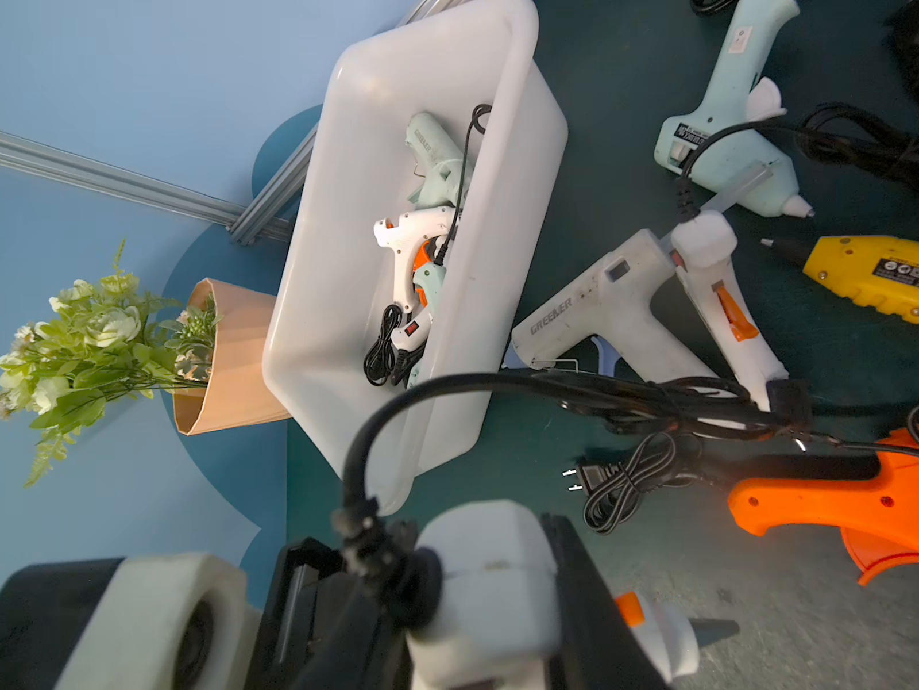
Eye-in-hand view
Which of the blue trigger located at [607, 355] or the yellow glue gun located at [895, 264] would a right-to-left scan of the image pass over second? Answer: the blue trigger
Dragging a cursor across the photo from the left edge to the right edge, which would it pass first, the blue trigger located at [607, 355] or the yellow glue gun located at [895, 264]? Answer: the blue trigger
Of the statements the yellow glue gun located at [895, 264] is nearer or the blue trigger located at [607, 355] is nearer, regarding closeness to the lens, which one is an error? Answer: the blue trigger is nearer
Suppose a lens blur is added that grows stronger with distance from the camera. Which of the blue trigger located at [607, 355] or the yellow glue gun located at [895, 264] would be more blurred? Answer: the blue trigger
